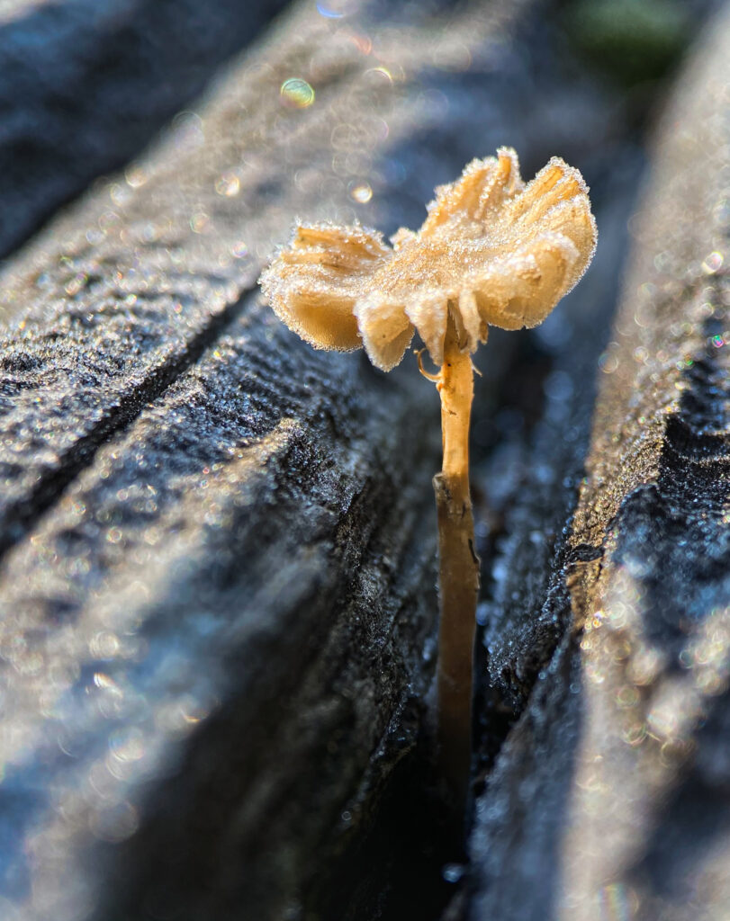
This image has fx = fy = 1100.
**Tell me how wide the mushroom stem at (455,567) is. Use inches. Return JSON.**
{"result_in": 0.1}

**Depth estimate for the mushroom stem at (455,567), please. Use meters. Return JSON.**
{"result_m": 0.068}

